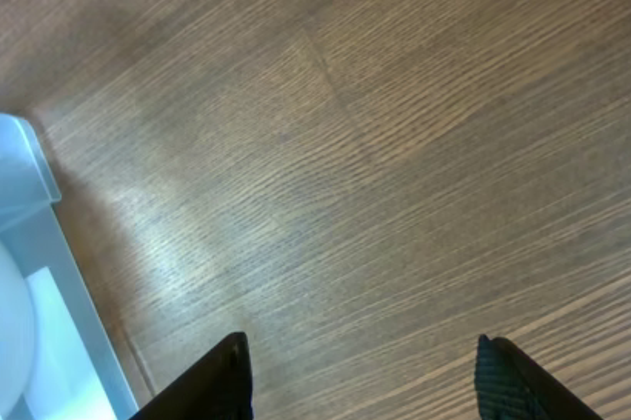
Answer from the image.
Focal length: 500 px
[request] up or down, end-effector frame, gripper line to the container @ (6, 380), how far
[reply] Down by 0.174 m.
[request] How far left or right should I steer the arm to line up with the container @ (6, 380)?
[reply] Left by 0.231 m.
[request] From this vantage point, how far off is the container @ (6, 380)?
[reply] About 0.307 m.
